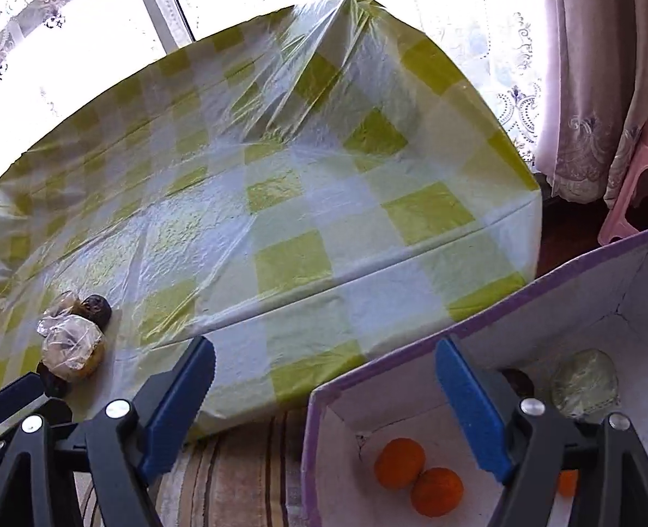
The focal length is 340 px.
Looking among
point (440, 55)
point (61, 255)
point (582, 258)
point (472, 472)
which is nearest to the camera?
point (582, 258)

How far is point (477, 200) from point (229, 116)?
40.3 cm

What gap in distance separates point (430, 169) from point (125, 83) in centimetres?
61.7

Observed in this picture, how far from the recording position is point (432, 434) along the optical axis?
23.7cm

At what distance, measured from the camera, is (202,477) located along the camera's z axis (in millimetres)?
173

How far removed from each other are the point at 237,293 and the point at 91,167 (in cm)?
53.0

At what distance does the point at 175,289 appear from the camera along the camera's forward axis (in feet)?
0.899

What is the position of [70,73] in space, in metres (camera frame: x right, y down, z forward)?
(-0.569, -0.417, 0.499)

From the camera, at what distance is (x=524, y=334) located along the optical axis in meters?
0.211

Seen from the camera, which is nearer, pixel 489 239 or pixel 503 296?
pixel 503 296

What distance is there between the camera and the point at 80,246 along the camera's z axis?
409 millimetres

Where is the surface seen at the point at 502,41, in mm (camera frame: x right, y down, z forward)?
(485, -599, 669)

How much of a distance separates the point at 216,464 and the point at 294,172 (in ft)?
0.932

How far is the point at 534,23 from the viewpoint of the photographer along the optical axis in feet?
2.016

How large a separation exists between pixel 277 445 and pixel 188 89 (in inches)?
23.40

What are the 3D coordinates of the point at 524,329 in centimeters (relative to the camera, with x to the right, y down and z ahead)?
(14.3, 4.8, 20.6)

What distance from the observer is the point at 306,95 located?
1.194ft

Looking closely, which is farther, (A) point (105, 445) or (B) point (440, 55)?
(B) point (440, 55)

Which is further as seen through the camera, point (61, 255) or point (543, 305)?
point (61, 255)

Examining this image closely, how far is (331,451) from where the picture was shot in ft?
0.587

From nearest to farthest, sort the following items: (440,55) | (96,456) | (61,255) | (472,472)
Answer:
(96,456)
(472,472)
(440,55)
(61,255)

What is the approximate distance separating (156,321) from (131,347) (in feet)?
0.107

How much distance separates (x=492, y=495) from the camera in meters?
0.186
